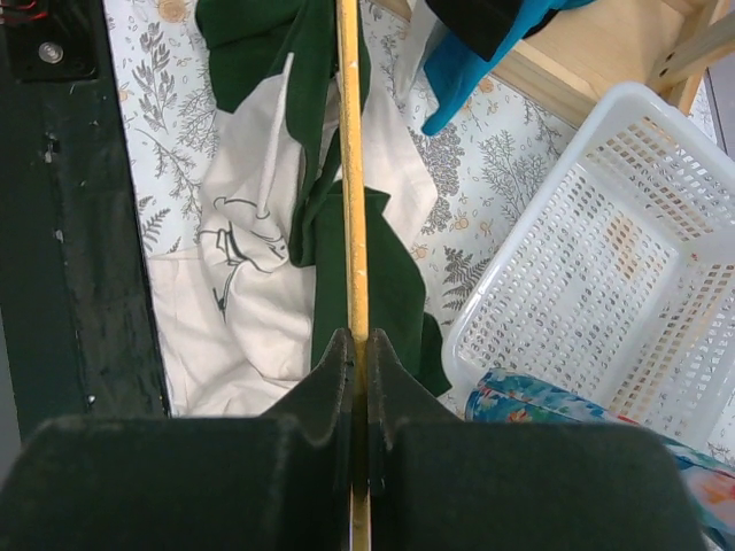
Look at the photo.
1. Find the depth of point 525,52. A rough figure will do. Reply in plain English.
It's about 469 millimeters away.
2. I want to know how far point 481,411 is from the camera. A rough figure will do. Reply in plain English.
I'd estimate 326 millimeters.
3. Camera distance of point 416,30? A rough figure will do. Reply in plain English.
370 millimeters or so.
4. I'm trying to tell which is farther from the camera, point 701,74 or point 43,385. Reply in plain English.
Point 701,74, by depth.
